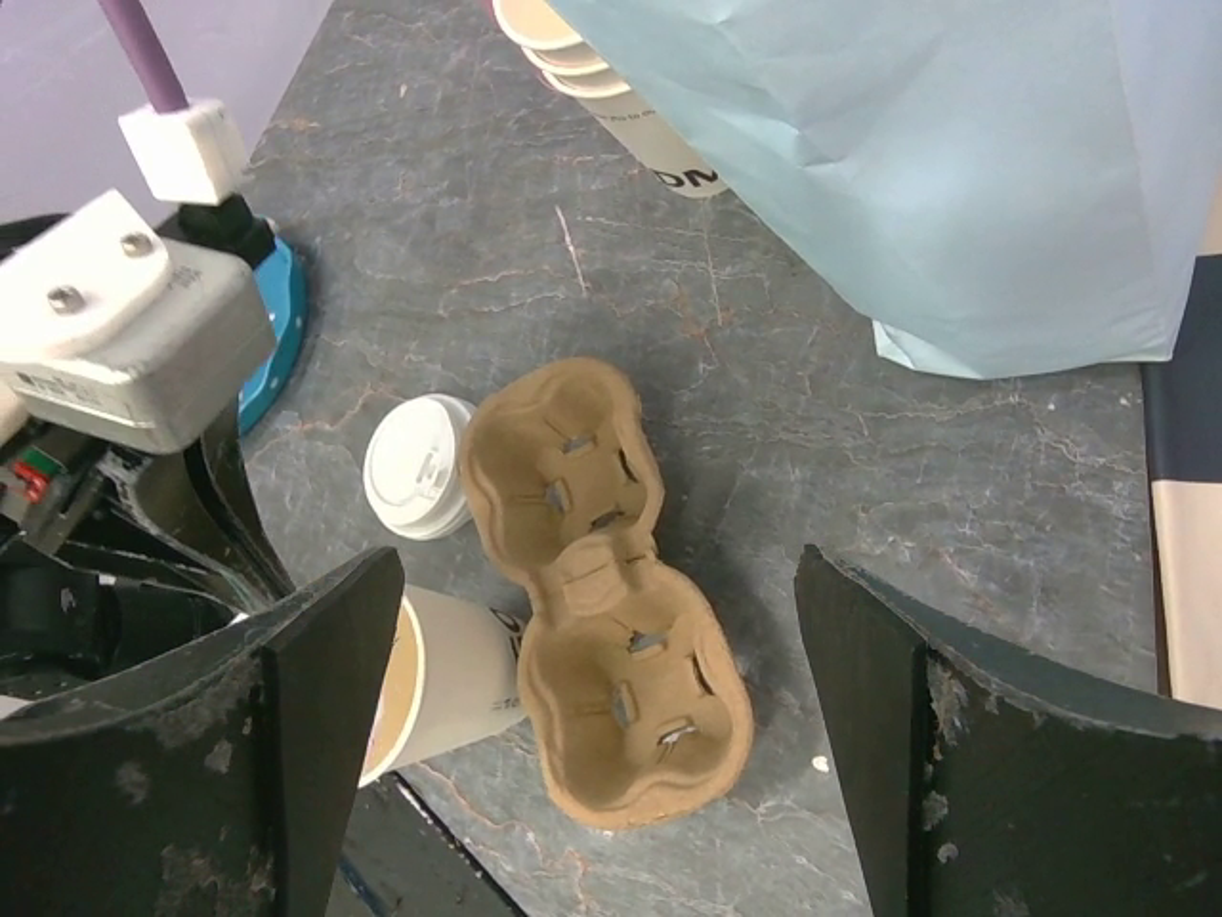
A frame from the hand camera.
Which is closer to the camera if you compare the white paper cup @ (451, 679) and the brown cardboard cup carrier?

the white paper cup

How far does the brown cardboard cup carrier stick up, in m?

about 0.048 m

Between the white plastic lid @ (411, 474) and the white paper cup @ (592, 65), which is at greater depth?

the white plastic lid

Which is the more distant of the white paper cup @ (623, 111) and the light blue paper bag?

the white paper cup

